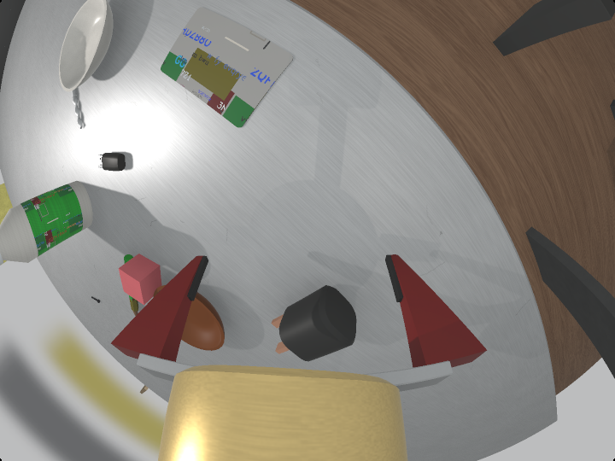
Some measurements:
Seen from the camera, of the plug near (317, 324) and the cube near (140, 278) the further one is the cube.
Depth-wise, of the bowl near (202, 324) and the card near (225, 64), the nearer is the card.
Checking the bottle near (52, 222) against the point at (311, 61), the one with less depth is the point at (311, 61).
Between the point at (432, 131) and the point at (98, 175), the one closer to the camera is the point at (432, 131).
